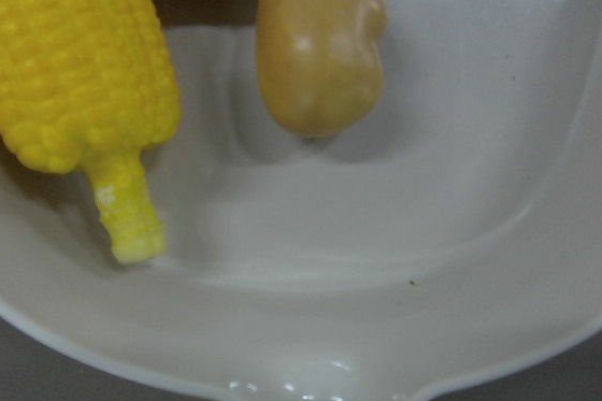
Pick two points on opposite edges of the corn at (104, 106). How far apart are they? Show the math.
Physical span ≈ 5.2 cm
Edge pixels: (2, 140), (177, 82)
Apparent span = √((177 − 2)² + (140 − 82)²) = 184 px
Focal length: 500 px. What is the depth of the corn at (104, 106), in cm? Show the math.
Distance from the camera = focal length × physical span ÷ apparent span = 500 × 5.2 ÷ 184 = 14.1 cm
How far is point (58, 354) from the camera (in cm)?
18.0
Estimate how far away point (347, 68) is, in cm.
14.4
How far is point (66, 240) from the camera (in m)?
0.162
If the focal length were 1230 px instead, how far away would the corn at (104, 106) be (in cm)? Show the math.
Distance from the camera = focal length × physical span ÷ apparent span = 1230 × 5.2 ÷ 184 = 34.8 cm
